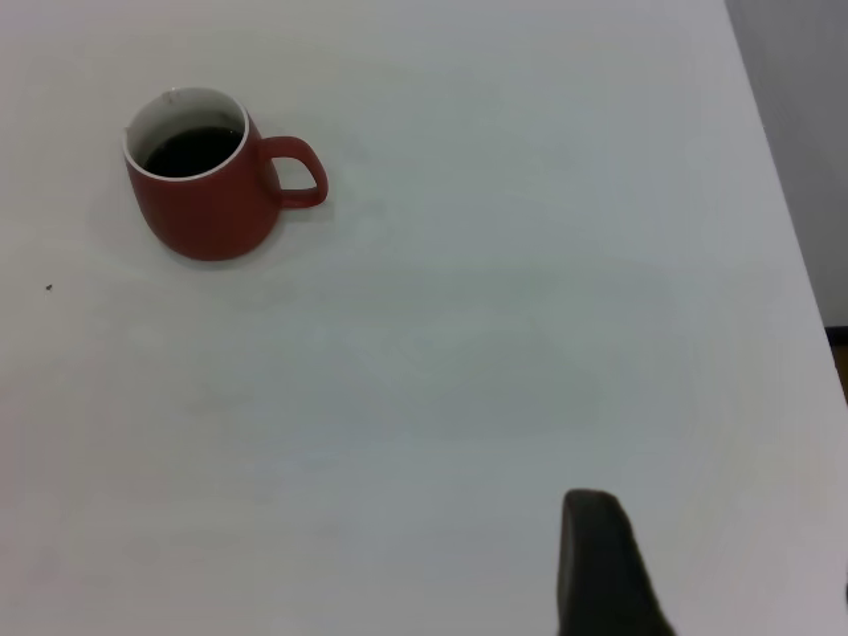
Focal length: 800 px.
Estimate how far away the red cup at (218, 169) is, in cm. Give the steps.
Physical size ≈ 11.9 cm
Edges: (166, 92), (264, 237)
Size in pixels = sqrt((264 - 166)^2 + (237 - 92)^2) = 175 px
Distance = focal length * physical size / size in pixels = 800 * 11.9 / 175 = 54.4 cm
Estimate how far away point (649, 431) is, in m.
0.513
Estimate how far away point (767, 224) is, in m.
0.596
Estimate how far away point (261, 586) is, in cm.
46.3
